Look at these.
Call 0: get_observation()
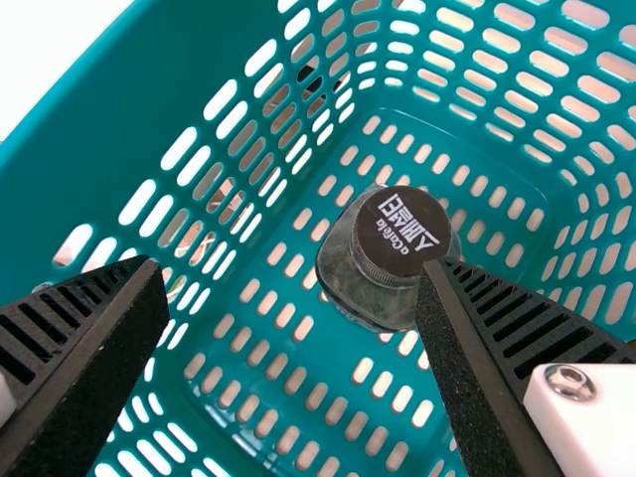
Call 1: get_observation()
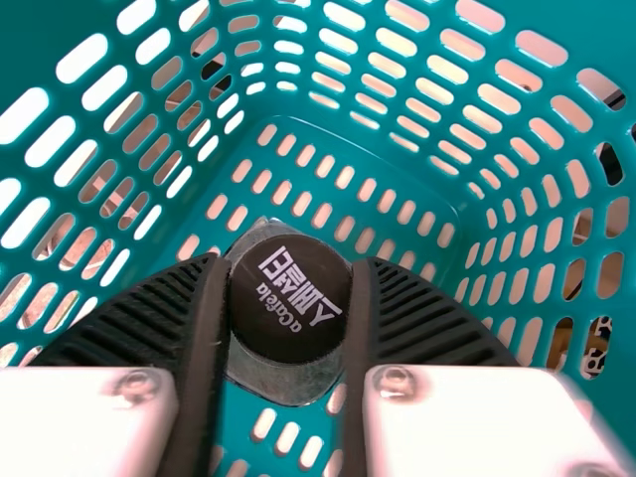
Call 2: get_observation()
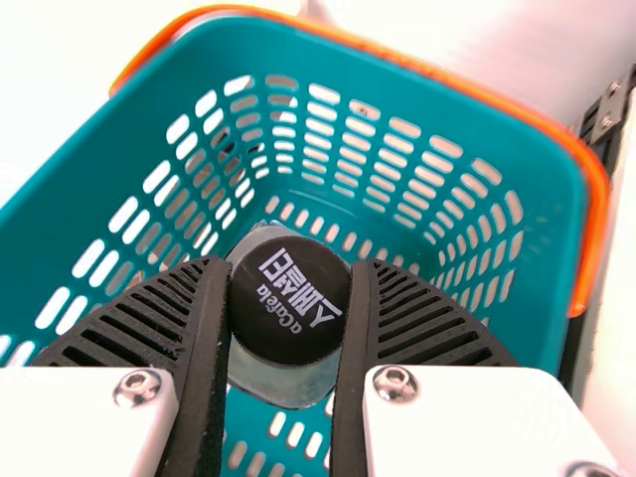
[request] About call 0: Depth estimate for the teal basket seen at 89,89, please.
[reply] That's 140 mm.
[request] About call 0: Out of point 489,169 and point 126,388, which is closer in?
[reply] It looks like point 126,388 is nearer.
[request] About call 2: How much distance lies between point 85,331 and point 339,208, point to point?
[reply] That's roughly 342 mm.
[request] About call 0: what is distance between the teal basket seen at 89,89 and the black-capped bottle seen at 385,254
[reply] The distance is about 126 mm.
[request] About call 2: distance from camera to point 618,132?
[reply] Maybe 318 mm.
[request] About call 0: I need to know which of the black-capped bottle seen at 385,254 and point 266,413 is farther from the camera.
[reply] point 266,413
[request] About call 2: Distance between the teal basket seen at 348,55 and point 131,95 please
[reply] About 143 mm.
